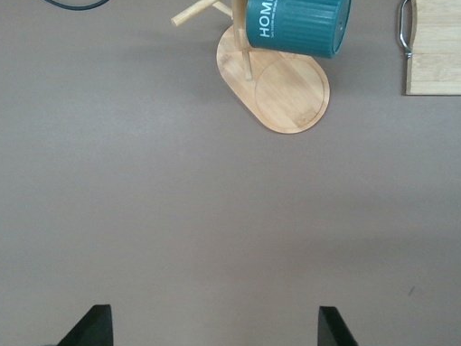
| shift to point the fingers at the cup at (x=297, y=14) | Right by 3 inches, then up by 9 inches. |
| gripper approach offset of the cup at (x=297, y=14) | 9 inches. |
